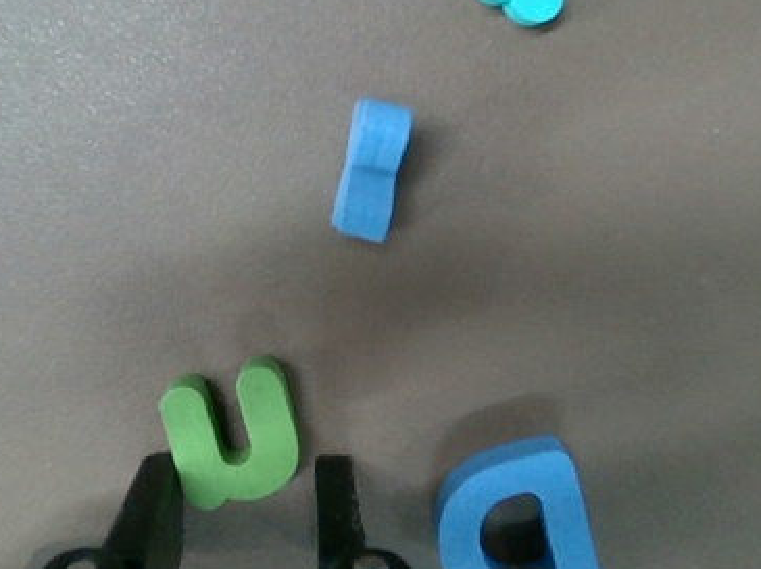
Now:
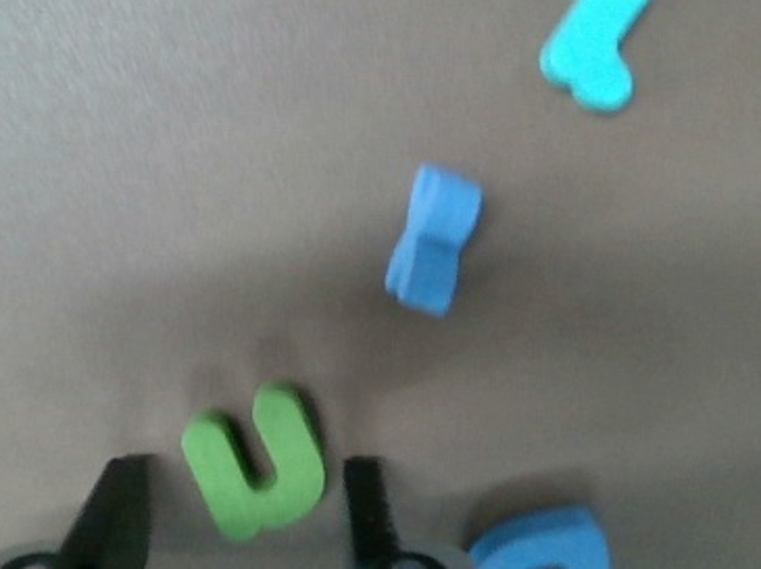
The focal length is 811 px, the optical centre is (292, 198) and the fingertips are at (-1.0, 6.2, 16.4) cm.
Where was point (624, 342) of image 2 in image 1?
[577, 264]
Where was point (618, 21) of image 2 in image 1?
out of view
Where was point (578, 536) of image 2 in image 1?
[547, 462]
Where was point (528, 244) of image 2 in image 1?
[471, 170]
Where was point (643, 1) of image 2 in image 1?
out of view
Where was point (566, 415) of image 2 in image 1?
[525, 342]
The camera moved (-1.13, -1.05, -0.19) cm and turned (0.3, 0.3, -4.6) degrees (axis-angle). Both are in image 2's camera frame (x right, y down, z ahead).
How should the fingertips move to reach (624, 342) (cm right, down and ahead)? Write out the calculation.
Match in image 1: (577, 264)
Lens distortion: small
Corrected for the turn = (577, 264) rotated by (-0.3, -0.3, 4.6) degrees = (566, 291)
Shift in x = 566 - 624 = -58 px
Pixels from centre = 566 - 292 = 274 px
Depth = (focal length * move right - pixels from centre * move ahead) / shift = (811 * (-1.13) - 274 * (-0.19)) / (-58) = (-916.43 - (-52.06)) / (-58) = -864.37 / (-58) = 14.9 cm
Right of the camera = (x - centre x) * depth / focal length = (624 - 292) * 14.9 / 811 = 6.1 cm
Down from the camera = (y - centre y) * depth / focal length = (342 - 198) * 14.9 / 811 = 2.6 cm
Offset = (right, down, depth) - fingertips = (6.1, 2.6, 14.9) - (-1.0, 6.2, 16.4) = (7.1, -3.6, -1.5) cm
Between the fingers? no
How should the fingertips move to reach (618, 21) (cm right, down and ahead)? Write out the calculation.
Match in image 1: out of view, so can't triangulate
Depth by eye: about 14.5 cm
Right of the camera = (x - centre x) * depth / focal length = (618 - 292) * 14.5 / 811 = 5.8 cm
Down from the camera = (y - centre y) * depth / focal length = (21 - 198) * 14.5 / 811 = -3.2 cm
Offset = (right, down, depth) - fingertips = (5.8, -3.2, 14.5) - (-1.0, 6.2, 16.4) = (6.8, -9.4, -1.9) cm
Between the fingers? no
